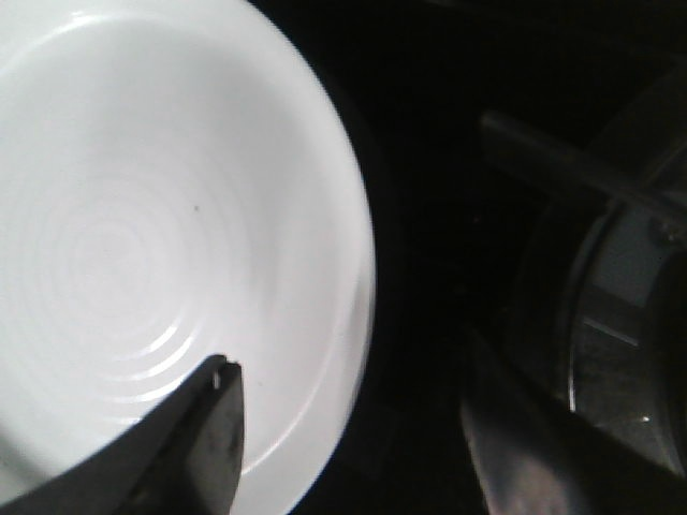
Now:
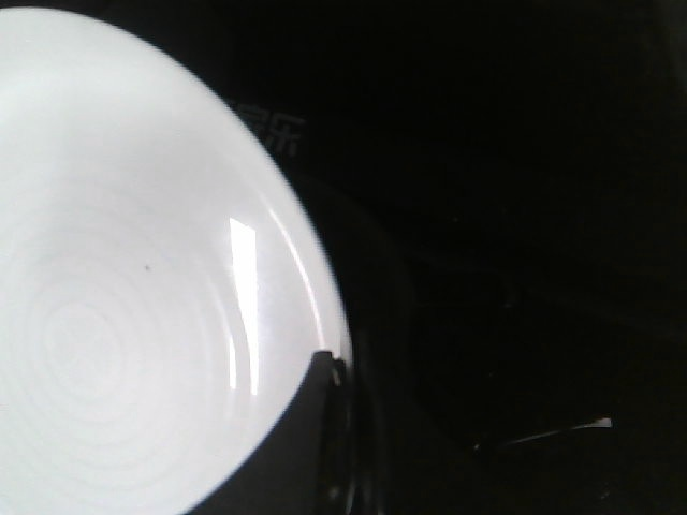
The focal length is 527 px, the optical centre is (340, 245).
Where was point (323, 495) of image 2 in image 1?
on the gripper
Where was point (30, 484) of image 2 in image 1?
out of view
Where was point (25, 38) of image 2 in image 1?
out of view
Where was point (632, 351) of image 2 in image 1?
out of view
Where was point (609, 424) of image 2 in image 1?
out of view
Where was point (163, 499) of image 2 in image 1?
out of view
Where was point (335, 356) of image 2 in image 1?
on the gripper
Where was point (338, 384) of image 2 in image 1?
on the gripper
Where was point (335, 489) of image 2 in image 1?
on the gripper
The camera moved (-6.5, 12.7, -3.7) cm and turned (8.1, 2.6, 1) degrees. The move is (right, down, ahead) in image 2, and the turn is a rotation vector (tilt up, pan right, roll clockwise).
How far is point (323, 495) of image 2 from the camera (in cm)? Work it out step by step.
Same point in image 1: it moves with the camera, so can't triangulate
Depth ≈ 6.5 cm
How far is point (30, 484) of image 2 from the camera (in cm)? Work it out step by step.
Same point in image 1: out of view, so can't triangulate
Depth ≈ 15.4 cm
